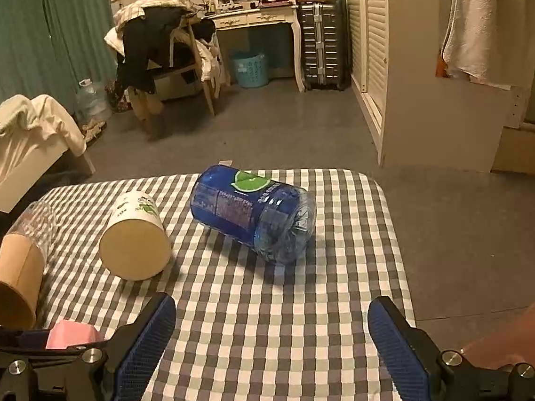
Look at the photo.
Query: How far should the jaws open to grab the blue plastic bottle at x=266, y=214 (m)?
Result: around 0.061m
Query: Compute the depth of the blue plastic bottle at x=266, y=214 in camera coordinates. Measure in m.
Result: around 0.232m
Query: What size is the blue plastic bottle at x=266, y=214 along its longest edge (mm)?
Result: around 120mm
